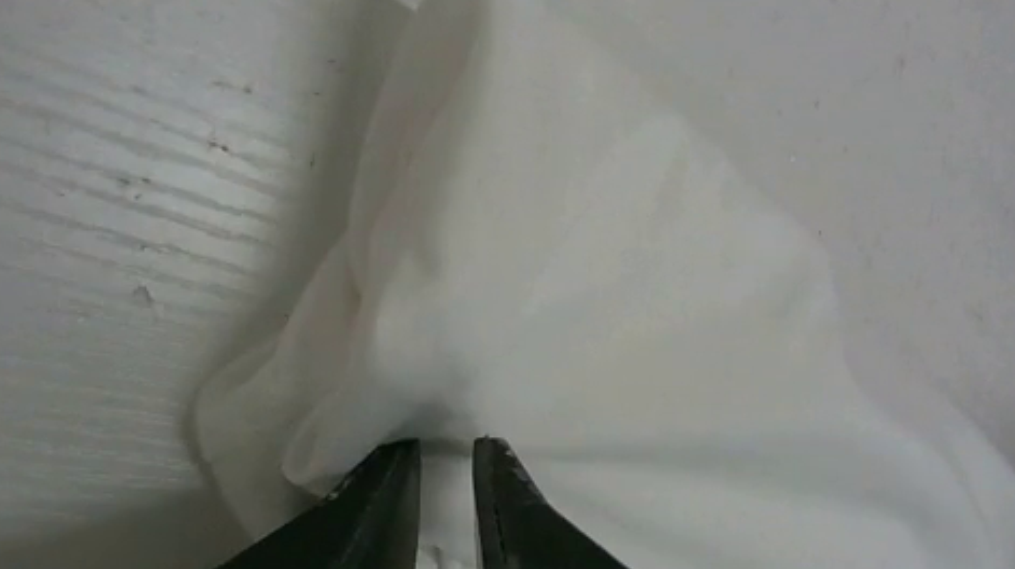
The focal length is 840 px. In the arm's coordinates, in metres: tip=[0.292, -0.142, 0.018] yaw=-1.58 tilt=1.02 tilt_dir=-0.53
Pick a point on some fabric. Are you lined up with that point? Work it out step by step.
Fabric: pixel (557, 276)
Going straight down, the gripper lands at: (427, 454)
Offset right in the image: about 0.029 m
Offset up in the image: about 0.032 m
Image right, in the arm's axes = (cos(yaw), sin(yaw)) = (cos(-1.58), sin(-1.58)) = (-0.009, -1.000)
Image up, in the arm's axes = (-sin(yaw), cos(yaw)) = (1.000, -0.009)
Move = offset right * image right + offset up * image up = 0.029 * (-0.009, -1.000) + 0.032 * (1.000, -0.009) = (0.032, -0.029) m
Target = tip + move = (0.292, -0.142) + (0.032, -0.029) = (0.324, -0.171) m
Length of the move = sqrt(0.032^2 + (-0.029)^2) = 0.043 m
Lined up (within 0.02 m)? 0.043 >= 0.02, so no
